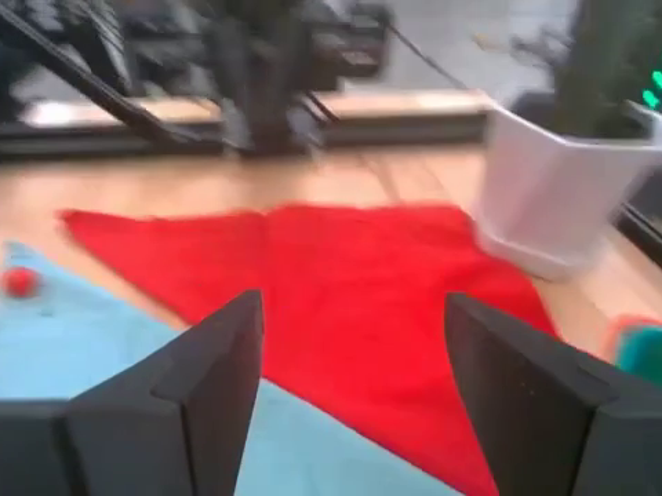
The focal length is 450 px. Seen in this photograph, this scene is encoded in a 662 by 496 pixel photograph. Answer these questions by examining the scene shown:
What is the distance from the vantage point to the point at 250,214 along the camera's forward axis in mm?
472

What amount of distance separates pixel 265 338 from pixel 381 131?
383mm

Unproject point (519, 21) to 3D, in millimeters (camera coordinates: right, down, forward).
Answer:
(1761, -2129, 4233)

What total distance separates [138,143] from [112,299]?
26.2cm

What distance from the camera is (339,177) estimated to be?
556mm

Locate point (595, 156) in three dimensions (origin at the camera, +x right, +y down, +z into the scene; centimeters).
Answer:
(20.3, -7.1, 35.1)

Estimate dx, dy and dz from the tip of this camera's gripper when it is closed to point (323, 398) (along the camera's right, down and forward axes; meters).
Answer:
(-0.011, 0.088, 0.203)

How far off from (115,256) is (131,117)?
0.211m

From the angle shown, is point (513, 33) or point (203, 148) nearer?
point (203, 148)

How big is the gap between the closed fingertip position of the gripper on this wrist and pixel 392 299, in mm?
288

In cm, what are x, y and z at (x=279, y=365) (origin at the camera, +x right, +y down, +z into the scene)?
(-3.9, 8.7, 33.1)

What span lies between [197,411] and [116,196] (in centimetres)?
48.9

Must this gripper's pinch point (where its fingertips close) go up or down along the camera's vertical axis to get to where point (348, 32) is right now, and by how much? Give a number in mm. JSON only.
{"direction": "up", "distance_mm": 174}

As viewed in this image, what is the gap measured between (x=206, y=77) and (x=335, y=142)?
0.289 metres

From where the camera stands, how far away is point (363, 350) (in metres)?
0.350

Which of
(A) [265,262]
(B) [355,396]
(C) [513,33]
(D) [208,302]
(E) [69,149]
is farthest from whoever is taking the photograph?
(C) [513,33]

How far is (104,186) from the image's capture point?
50.5 centimetres

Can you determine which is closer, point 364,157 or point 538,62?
point 364,157

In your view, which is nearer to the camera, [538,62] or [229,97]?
[229,97]

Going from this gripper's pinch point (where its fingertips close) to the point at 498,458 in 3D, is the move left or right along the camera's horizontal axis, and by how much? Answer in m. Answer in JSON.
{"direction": "right", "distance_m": 0.026}

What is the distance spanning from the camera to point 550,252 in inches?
16.70

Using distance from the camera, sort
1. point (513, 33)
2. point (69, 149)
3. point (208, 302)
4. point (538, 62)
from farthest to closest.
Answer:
point (513, 33), point (538, 62), point (69, 149), point (208, 302)

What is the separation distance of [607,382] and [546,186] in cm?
34.9

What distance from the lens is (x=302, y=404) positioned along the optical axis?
0.307 metres

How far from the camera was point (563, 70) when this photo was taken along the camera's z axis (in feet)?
1.224

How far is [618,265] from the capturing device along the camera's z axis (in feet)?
1.517

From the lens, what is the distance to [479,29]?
4300 mm
